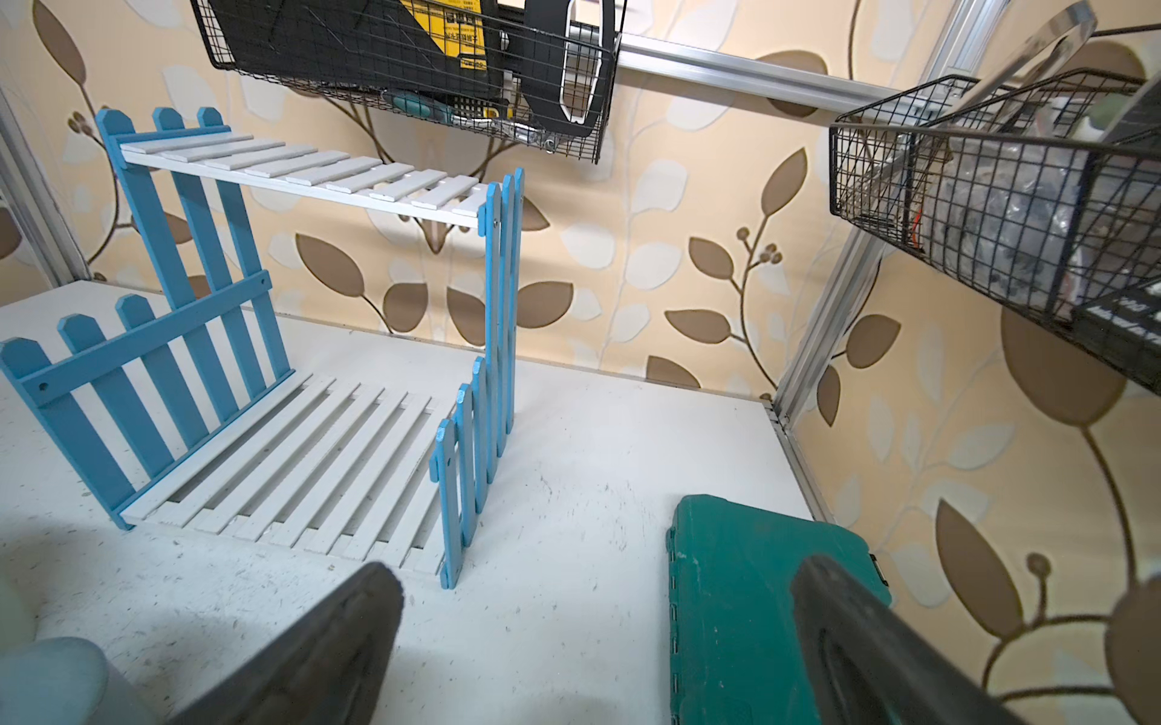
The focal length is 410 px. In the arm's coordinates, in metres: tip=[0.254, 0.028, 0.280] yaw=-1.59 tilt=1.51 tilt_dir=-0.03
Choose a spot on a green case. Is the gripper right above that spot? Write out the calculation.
Green case: pixel (739, 550)
Spot straight below the gripper: below the image
Offset right in the image ≈ 0.165 m
Offset up in the image ≈ 0.181 m
Image right, in the arm's axes = (cos(yaw), sin(yaw)) = (cos(-1.59), sin(-1.59)) = (-0.019, -1.000)
Image up, in the arm's axes = (-sin(yaw), cos(yaw)) = (1.000, -0.019)
Move = offset right × image right + offset up × image up = 0.165 × (-0.019, -1.000) + 0.181 × (1.000, -0.019) = (0.178, -0.168) m
New position = tip + move = (0.254, 0.028) + (0.178, -0.168) = (0.432, -0.140) m
Length of the move = √(0.178² + (-0.168)²) = 0.245 m
Lined up (within 0.02 m)? 0.245 ≥ 0.02, so no
